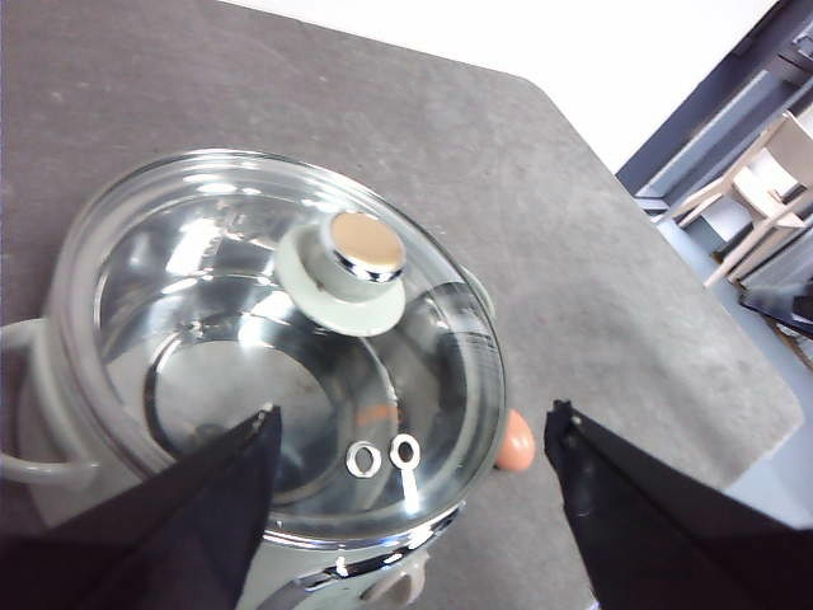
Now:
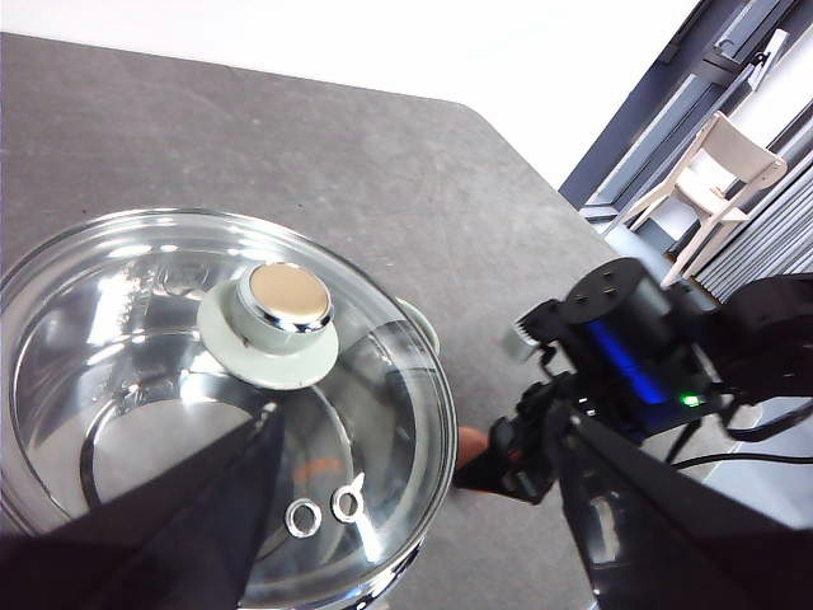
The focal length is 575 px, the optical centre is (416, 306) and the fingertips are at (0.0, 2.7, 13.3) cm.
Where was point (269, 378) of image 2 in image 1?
[338, 322]
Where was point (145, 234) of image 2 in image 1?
[226, 175]
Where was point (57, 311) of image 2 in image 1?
[146, 236]
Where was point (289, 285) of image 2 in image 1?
[366, 234]
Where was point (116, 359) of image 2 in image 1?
[184, 293]
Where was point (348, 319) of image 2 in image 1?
[407, 278]
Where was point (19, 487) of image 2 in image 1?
[99, 395]
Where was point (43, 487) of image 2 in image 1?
[118, 398]
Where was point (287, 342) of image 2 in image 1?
[358, 290]
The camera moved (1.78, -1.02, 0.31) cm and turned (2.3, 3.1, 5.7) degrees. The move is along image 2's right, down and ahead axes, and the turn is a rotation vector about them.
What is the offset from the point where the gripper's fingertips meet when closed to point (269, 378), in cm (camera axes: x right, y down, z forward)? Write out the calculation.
Match in image 1: (338, 322)
Lens distortion: small
With the camera's turn undone = (338, 322) rotated by (-2.3, -3.1, -5.7) degrees = (309, 355)
Parallax in x = 309 − 269 = 40 px
Pixels from centre = 309 − 416 = -107 px
Depth = (focal length × move right − pixels from centre × move ahead) / parallax = (575 × 1.78 − (-107) × 0.31) / 40 = (1023.5 − (-33.17)) / 40 = 1056.67 / 40 = 26.4 cm
Right of the camera = (x − centre x) × depth / focal length = (269 − 416) × 26.4 / 575 = -6.7 cm
Down from the camera = (y − centre y) × depth / focal length = (378 − 306) × 26.4 / 575 = 3.3 cm
From the fingertips = (right, down, depth) − fingertips = (-6.7, 3.3, 26.4) − (0.0, 2.7, 13.3) = (-6.7, 0.6, 13.1) cm
Would the fingertips close on that exact spot? no
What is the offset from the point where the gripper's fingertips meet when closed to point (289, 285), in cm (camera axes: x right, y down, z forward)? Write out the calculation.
Match in image 1: (366, 234)
Lens distortion: small
With the camera's turn undone = (366, 234) rotated by (-2.3, -3.1, -5.7) degrees = (329, 264)
Parallax in x = 329 − 289 = 40 px
Pixels from centre = 329 − 416 = -87 px
Depth = (focal length × move right − pixels from centre × move ahead) / parallax = (575 × 1.78 − (-87) × 0.31) / 40 = (1023.5 − (-26.97)) / 40 = 1050.47 / 40 = 26.3 cm
Right of the camera = (x − centre x) × depth / focal length = (289 − 416) × 26.3 / 575 = -5.8 cm
Down from the camera = (y − centre y) × depth / focal length = (285 − 306) × 26.3 / 575 = -1.0 cm
From the fingertips = (right, down, depth) − fingertips = (-5.8, -1.0, 26.3) − (0.0, 2.7, 13.3) = (-5.8, -3.7, 13.0) cm
Would the fingertips close on that exact spot? no
